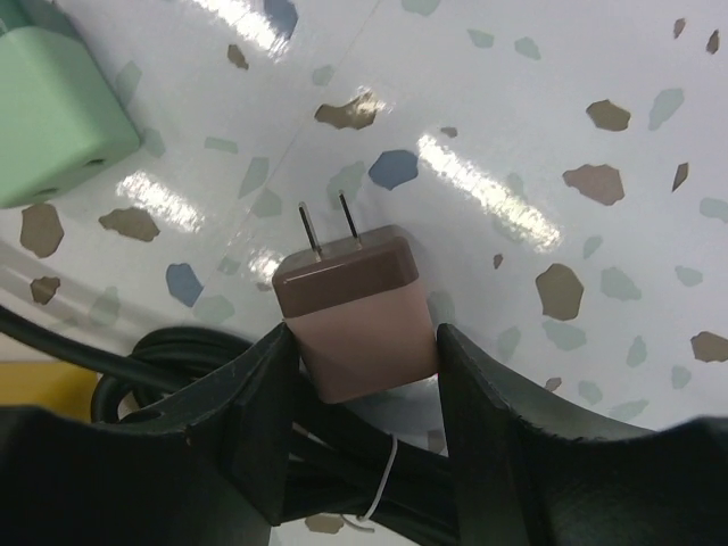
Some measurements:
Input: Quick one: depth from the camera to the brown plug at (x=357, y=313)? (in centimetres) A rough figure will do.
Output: 13 centimetres.
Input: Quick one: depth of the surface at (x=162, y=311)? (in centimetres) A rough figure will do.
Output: 16 centimetres.
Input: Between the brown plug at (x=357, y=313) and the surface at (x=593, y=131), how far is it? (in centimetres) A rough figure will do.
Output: 9 centimetres.
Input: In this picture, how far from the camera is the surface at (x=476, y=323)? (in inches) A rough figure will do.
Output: 6 inches.
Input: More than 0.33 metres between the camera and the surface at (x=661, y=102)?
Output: No.
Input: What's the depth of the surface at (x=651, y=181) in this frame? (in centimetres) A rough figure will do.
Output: 14 centimetres.
